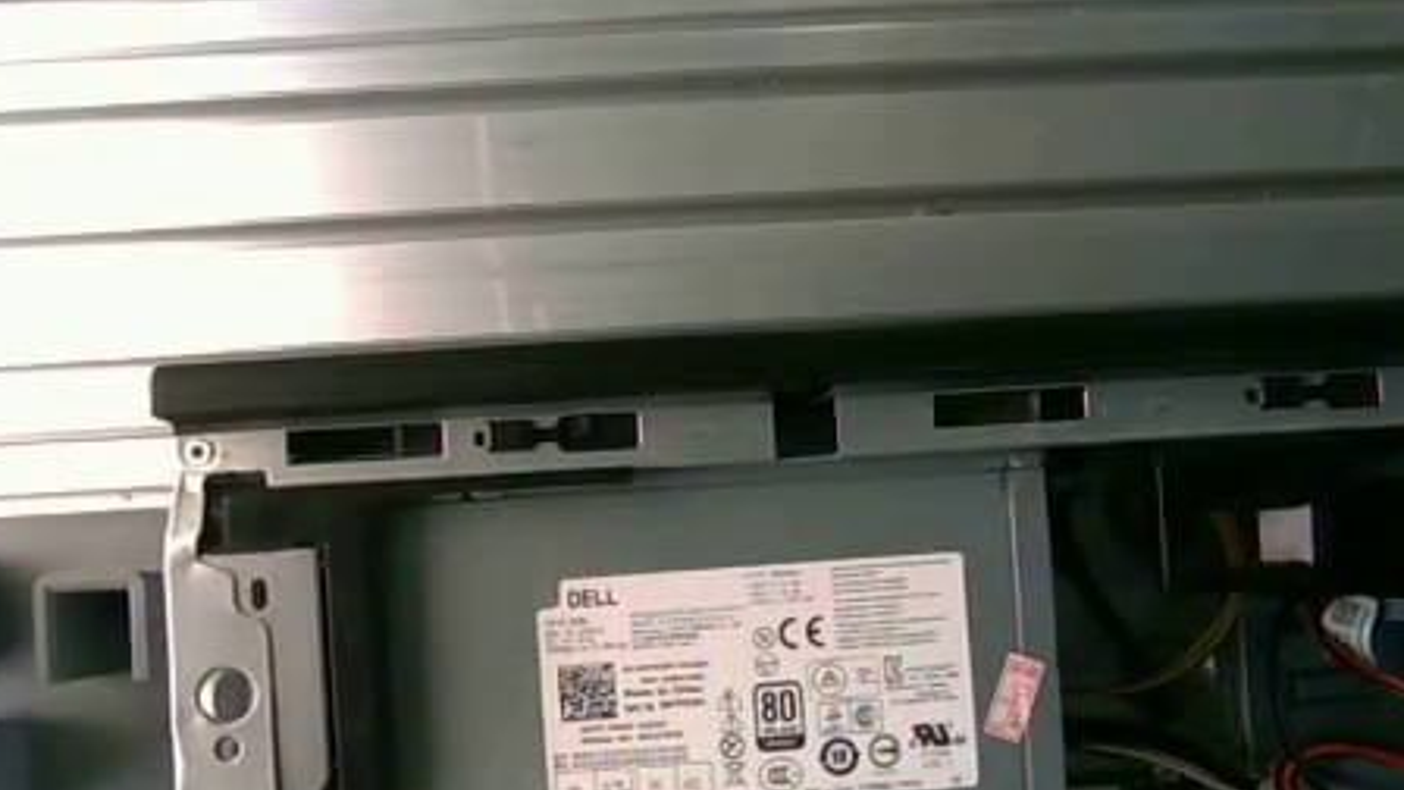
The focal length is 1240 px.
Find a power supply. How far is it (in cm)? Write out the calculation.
Location: (716, 710)
Edge pixels: (385, 707), (1049, 668)
Apparent size = √((1049 - 385)² + (707 - 668)²) = 665 px
Physical size ≈ 11.9 cm
Depth = focal length × physical size / apparent size = 1240 × 11.9 / 665 = 22.2 cm
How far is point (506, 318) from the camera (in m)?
0.38
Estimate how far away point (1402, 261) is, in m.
0.39
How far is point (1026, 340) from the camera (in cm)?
21.3
